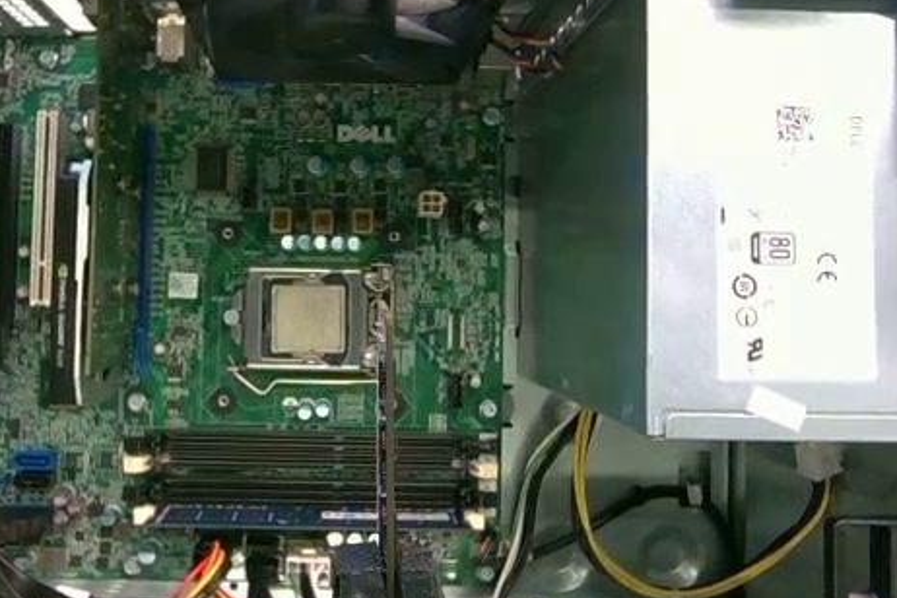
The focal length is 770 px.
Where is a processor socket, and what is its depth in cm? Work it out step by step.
Pixel: (303, 317)
Opposite edges: (241, 319), (365, 319)
Apparent size = 365 - 241 = 124 px
Actual size ≈ 5.5 cm
Depth = focal length × actual size / apparent size = 770 × 5.5 / 124 = 34.2 cm
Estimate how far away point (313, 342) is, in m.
0.340
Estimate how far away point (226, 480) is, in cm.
33.7
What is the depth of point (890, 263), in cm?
20.5
